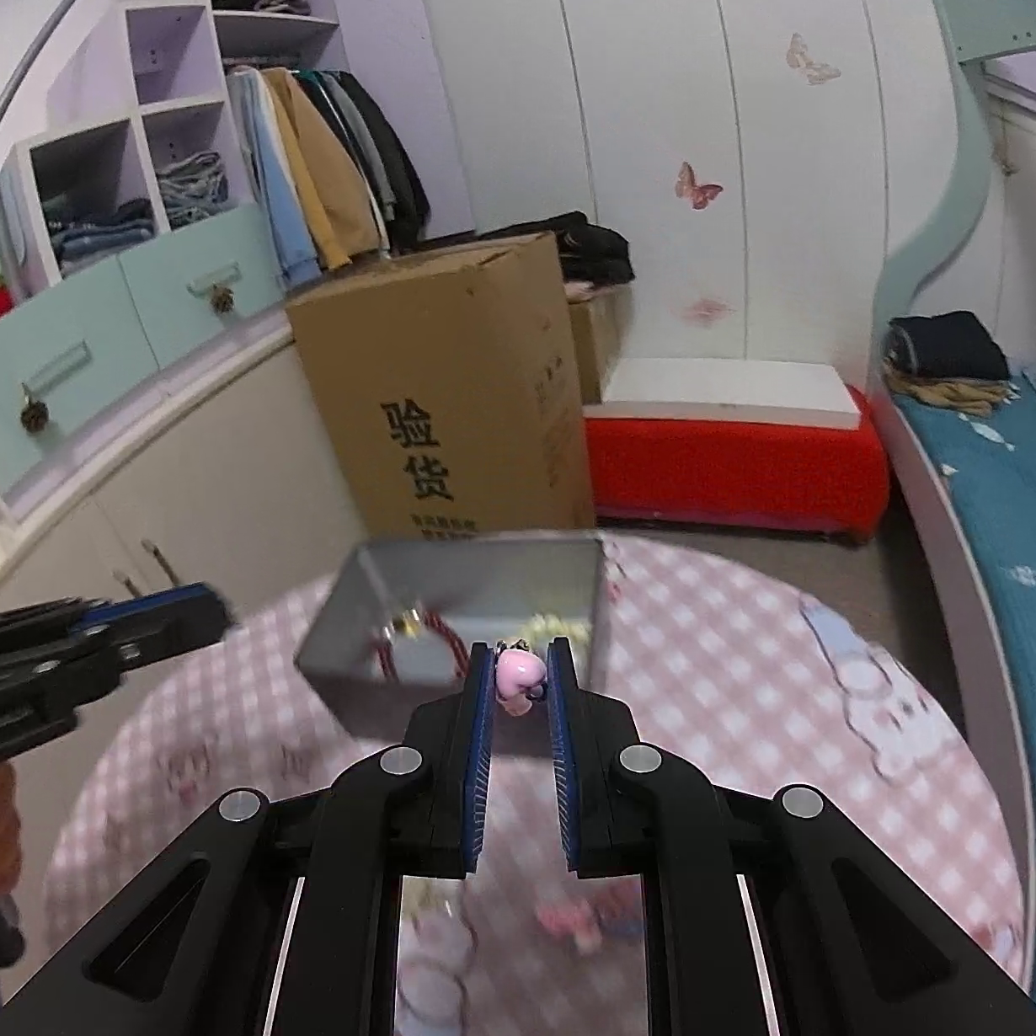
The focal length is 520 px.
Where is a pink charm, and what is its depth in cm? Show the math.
Pixel: (518, 666)
Opposite edges: (520, 649), (520, 715)
Apparent span = 715 - 649 = 66 px
Actual span: about 1.7 cm
Depth = focal length * actual span / apparent span = 520 * 1.7 / 66 = 13.4 cm
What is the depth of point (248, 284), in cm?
88.1
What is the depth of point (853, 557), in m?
1.18
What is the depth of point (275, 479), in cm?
93.4
